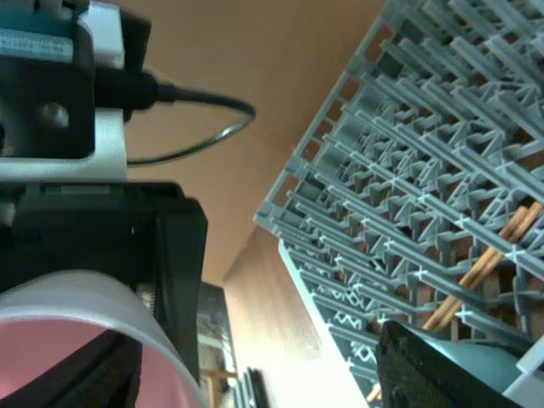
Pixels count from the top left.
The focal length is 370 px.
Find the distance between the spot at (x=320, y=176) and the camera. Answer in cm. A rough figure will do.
58
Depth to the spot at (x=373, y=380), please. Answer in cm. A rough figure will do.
40
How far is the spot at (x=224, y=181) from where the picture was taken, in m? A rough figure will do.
0.86
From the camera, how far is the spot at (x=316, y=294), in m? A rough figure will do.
0.45
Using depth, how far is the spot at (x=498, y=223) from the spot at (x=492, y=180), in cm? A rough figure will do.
4
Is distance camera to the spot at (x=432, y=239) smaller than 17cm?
No.
